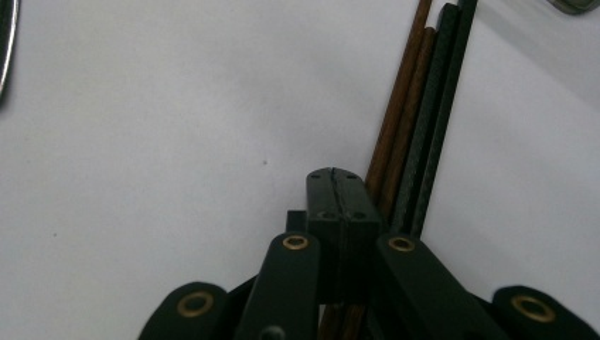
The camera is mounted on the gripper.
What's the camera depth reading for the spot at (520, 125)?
0.122 meters.
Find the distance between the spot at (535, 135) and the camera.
0.121 meters.
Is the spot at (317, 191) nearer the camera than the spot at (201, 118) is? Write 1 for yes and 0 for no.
1
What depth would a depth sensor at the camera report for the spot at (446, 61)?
0.125 meters.
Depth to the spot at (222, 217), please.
0.109 meters.
